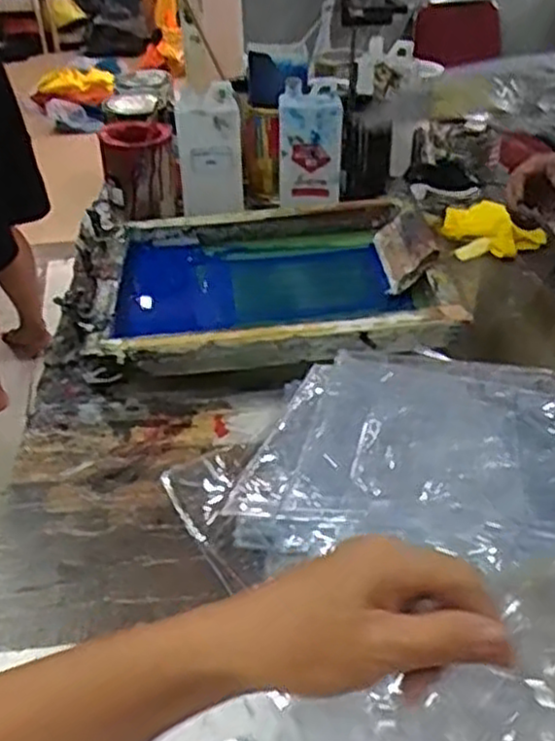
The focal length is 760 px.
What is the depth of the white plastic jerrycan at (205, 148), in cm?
117.5
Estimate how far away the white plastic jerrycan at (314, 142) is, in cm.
118.8
